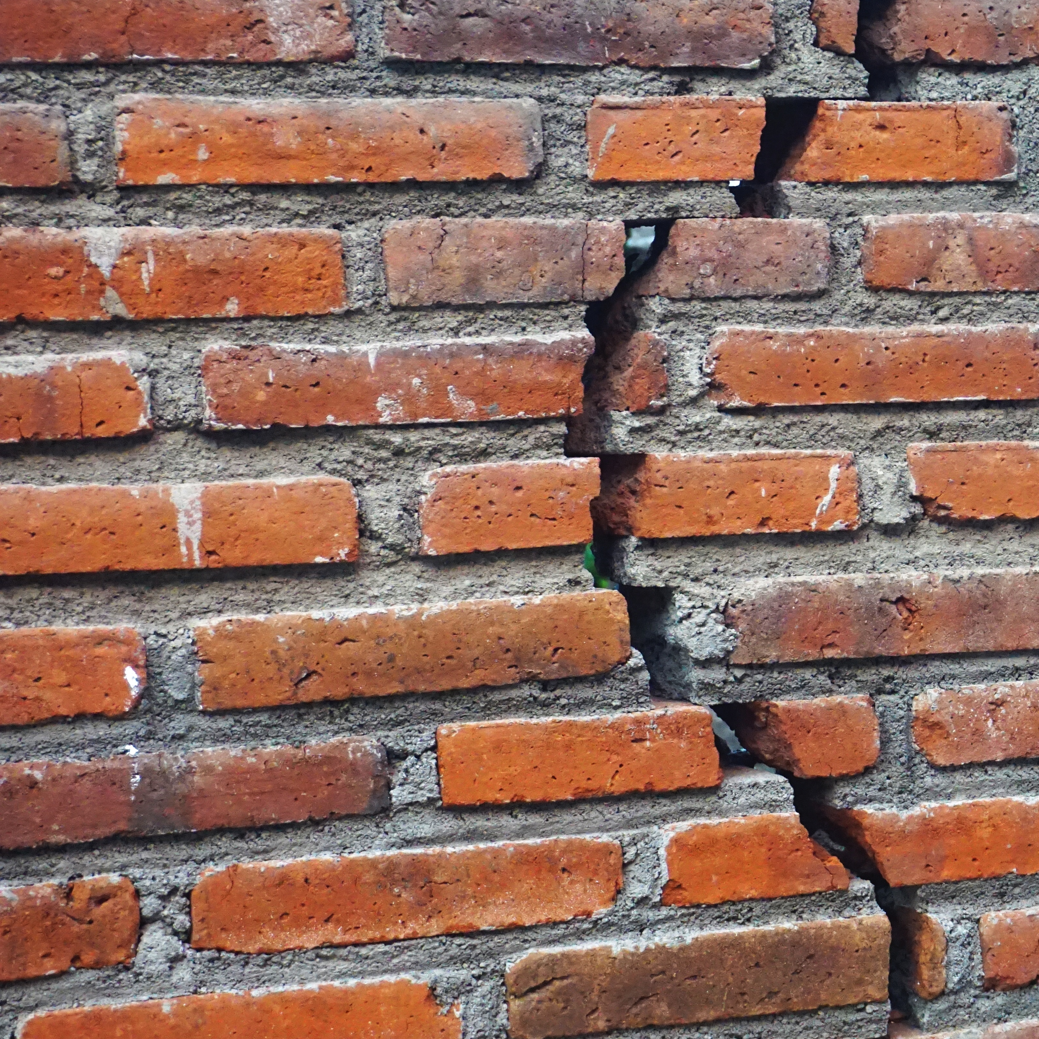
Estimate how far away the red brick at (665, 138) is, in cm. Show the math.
Opposite edges: (586, 136), (761, 136)
Real span ≈ 10.3 cm
Span in pixels = 761 − 586 = 175 px
Focal length ≈ 3250 px
Depth = focal length × real span / span in pixels = 3250 × 10.3 / 175 = 191.3 cm
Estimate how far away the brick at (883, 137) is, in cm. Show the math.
Opposite edges: (789, 154), (1015, 154)
Real span ≈ 12.7 cm
Span in pixels = 1015 − 789 = 226 px
Depth = focal length × real span / span in pixels = 3250 × 12.7 / 226 = 182.6 cm
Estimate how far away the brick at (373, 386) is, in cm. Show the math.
Opposite edges: (204, 389), (582, 374)
Real span ≈ 19.8 cm
Span in pixels = √((582 − 204)² + (389 − 374)²) = 378 px
Depth = focal length × real span / span in pixels = 3250 × 19.8 / 378 = 170.2 cm
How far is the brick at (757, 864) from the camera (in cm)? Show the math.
Opposite edges: (662, 892), (849, 874)
Real span ≈ 10.5 cm
Span in pixels = √((849 − 662)² + (892 − 874)²) = 188 px
Depth = focal length × real span / span in pixels = 3250 × 10.5 / 188 = 181.5 cm
